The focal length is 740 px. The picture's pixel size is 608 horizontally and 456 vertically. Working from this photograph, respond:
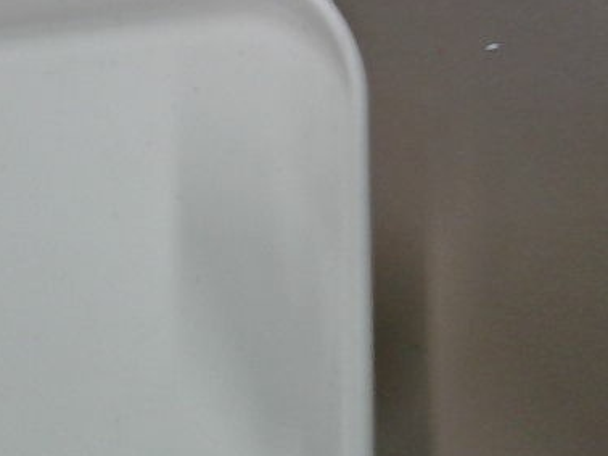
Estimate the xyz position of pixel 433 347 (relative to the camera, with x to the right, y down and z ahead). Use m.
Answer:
(0.051, 0.046, 0.296)

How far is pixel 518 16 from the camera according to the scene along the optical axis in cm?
27.5

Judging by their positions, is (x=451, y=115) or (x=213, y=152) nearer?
(x=213, y=152)

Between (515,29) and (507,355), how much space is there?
12.2 centimetres

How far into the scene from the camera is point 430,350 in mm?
297

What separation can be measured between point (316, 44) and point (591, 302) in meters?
0.144

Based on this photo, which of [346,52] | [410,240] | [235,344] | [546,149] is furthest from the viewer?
[410,240]

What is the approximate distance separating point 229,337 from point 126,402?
0.117 feet

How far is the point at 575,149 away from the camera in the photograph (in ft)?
0.886

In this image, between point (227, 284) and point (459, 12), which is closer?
point (227, 284)

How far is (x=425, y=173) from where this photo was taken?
0.293m

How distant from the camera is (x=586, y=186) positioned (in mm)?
269

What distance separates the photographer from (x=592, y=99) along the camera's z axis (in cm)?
26.6

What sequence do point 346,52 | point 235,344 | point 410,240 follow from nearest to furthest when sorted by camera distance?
point 346,52 → point 235,344 → point 410,240

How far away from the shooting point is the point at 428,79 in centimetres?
29.0

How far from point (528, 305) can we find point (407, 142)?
7.7cm

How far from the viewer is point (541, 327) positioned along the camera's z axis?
27.9 cm

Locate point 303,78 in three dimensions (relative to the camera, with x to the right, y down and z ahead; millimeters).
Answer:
(0, -42, 207)

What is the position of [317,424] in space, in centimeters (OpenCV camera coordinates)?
(0.4, 5.2, 20.1)

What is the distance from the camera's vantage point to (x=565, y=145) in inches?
10.68

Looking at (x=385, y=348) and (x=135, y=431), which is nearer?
(x=135, y=431)

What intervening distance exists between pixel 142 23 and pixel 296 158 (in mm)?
64
